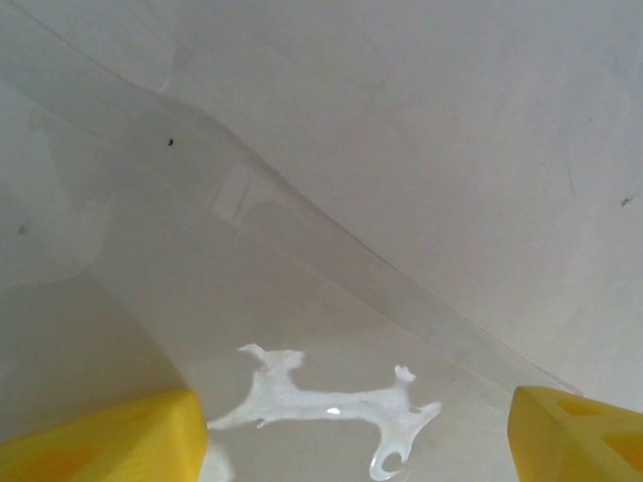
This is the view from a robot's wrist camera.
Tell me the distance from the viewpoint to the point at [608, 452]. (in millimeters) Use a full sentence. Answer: The distance from the camera to the point at [608, 452] is 63mm.
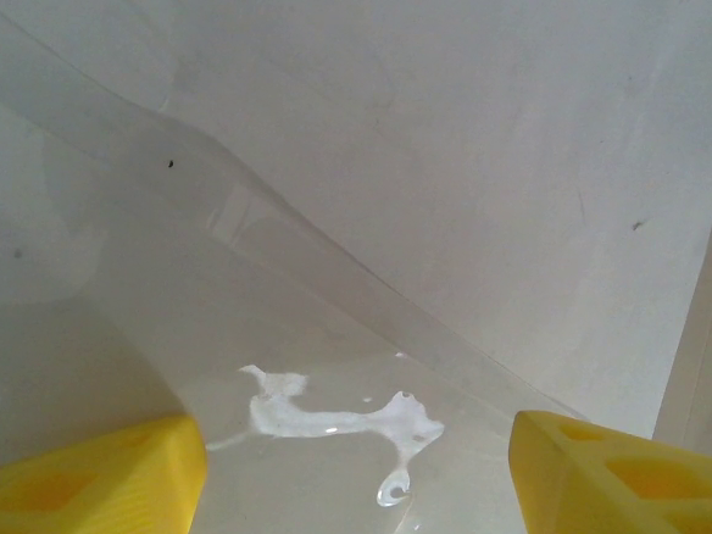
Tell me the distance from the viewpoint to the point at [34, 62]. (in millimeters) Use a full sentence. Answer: The distance from the camera to the point at [34, 62] is 67mm.
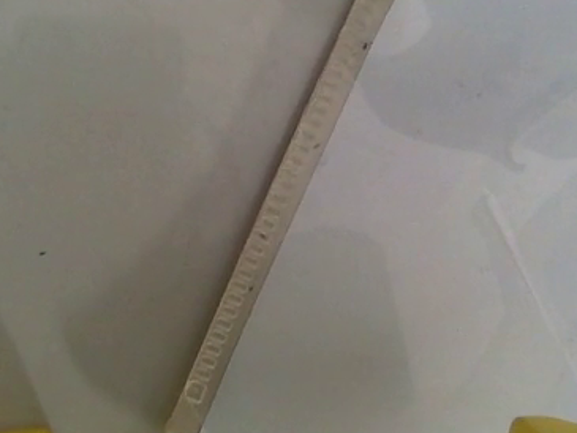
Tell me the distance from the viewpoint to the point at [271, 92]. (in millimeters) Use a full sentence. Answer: The distance from the camera to the point at [271, 92] is 89mm.
